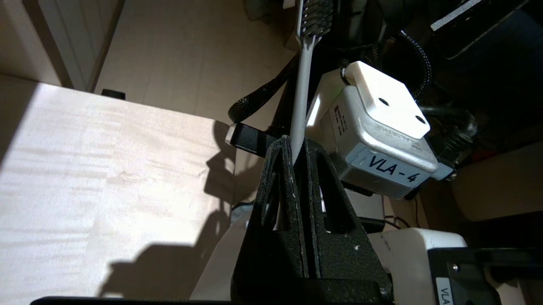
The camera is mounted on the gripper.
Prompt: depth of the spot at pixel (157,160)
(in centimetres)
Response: 28.7 cm

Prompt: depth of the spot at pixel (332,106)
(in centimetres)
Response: 13.1 cm

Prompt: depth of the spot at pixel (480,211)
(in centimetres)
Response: 136.6 cm

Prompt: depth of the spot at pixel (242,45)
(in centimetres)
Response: 138.4 cm

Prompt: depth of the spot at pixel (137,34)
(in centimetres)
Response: 114.4 cm

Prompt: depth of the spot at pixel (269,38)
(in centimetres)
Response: 148.2 cm

